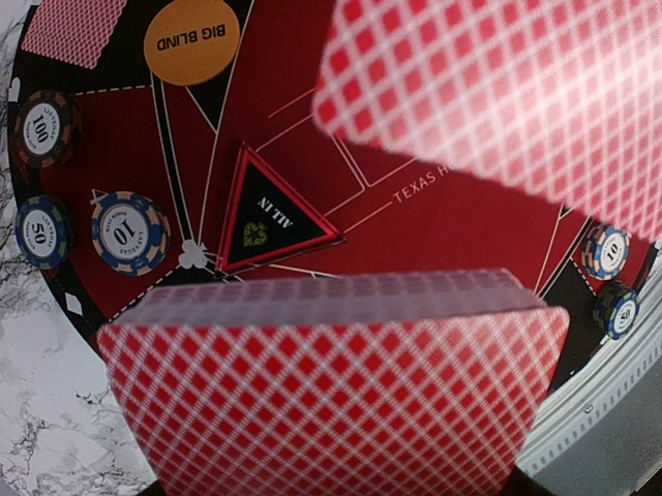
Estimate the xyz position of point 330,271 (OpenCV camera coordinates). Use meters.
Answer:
(-0.004, 0.008, 0.181)

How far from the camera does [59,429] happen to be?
0.635ft

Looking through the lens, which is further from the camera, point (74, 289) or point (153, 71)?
point (74, 289)

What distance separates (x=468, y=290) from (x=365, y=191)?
13.2cm

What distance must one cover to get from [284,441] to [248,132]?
0.477ft

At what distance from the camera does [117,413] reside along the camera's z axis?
0.19 meters

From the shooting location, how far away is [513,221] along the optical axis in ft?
0.61

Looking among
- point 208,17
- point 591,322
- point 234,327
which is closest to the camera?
point 234,327

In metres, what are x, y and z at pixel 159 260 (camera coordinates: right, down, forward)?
(-0.088, 0.003, 0.158)

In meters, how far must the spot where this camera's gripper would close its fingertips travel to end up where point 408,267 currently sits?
0.11

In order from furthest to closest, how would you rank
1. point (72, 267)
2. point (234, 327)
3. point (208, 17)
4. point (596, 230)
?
point (596, 230) → point (72, 267) → point (208, 17) → point (234, 327)

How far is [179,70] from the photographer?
0.457ft

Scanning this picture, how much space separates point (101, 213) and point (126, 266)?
29 mm

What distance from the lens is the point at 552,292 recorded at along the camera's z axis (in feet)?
0.67

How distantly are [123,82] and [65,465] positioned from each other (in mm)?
311

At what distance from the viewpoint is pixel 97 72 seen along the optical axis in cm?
13.5

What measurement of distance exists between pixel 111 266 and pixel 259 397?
0.15m

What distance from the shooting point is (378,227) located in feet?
0.58

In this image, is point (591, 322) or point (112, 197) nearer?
point (112, 197)

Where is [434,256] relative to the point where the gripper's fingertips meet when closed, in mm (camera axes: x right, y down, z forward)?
(52, -52, 93)

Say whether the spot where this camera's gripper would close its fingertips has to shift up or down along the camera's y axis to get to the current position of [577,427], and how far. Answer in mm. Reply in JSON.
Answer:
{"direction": "down", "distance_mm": 120}

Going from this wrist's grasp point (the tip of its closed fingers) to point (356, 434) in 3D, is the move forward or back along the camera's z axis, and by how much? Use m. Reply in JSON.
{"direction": "back", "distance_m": 0.050}

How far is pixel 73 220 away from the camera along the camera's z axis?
0.15m

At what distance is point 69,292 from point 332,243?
0.522 feet

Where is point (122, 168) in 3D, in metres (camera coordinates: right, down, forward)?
(-0.110, -0.044, 0.152)

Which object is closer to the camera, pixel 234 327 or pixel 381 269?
pixel 234 327

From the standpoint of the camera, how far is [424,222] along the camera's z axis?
18.0cm
